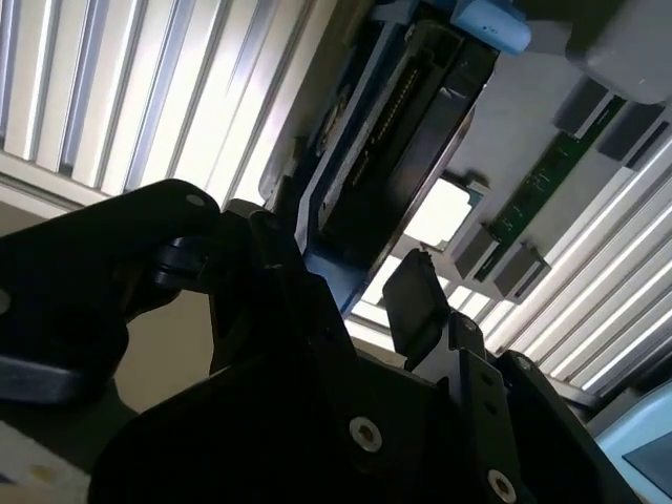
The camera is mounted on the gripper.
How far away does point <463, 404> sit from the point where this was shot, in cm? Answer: Roughly 8.3 centimeters.
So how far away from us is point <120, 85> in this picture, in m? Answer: Roughly 0.242 meters.
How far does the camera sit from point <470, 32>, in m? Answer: Roughly 0.087 meters.
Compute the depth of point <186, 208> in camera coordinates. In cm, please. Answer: Roughly 10.0 centimeters.
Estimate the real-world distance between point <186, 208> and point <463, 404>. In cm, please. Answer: Roughly 7.6 centimeters.
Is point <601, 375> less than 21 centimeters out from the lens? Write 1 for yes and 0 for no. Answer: 0
